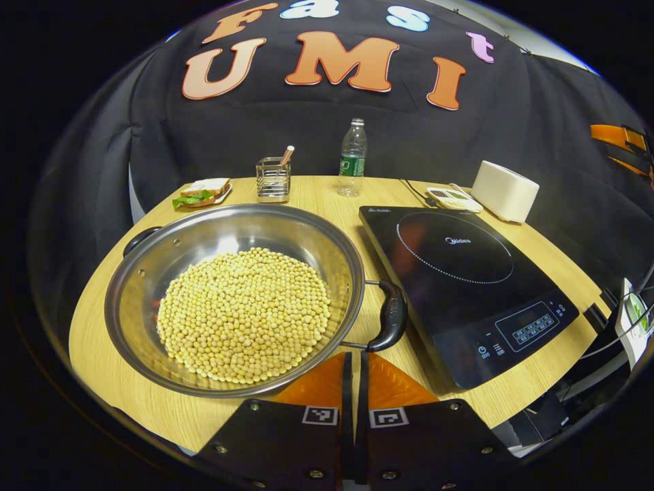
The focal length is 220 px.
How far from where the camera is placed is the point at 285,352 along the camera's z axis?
0.18 metres

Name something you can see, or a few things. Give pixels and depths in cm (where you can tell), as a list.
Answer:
- white toaster (505, 191): 44.3 cm
- plate (229, 188): 56.2 cm
- wide steel pot (143, 273)
- black induction cooktop (463, 273): 23.4 cm
- water bottle (349, 157)
- wooden table (119, 365)

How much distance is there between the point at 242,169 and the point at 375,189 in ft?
1.70

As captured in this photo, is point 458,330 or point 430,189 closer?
point 458,330

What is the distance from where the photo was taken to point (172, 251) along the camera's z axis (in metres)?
0.26

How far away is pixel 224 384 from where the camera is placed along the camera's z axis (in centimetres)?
14.3

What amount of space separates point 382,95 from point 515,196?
23.08 inches

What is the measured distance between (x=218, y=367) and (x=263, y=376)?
0.05 meters

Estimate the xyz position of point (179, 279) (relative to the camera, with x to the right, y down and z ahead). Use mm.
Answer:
(-205, 50, 246)

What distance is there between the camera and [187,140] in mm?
638

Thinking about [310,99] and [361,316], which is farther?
[310,99]

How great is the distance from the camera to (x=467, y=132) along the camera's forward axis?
25.33 inches

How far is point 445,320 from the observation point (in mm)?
179

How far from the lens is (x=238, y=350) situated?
181 mm

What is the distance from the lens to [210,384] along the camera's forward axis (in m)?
0.14

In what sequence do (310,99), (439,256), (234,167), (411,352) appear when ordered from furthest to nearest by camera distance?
(234,167)
(310,99)
(439,256)
(411,352)

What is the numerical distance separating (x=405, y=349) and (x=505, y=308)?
0.13 m

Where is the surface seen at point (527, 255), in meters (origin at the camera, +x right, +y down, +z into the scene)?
(0.451, 0.023, 0.338)
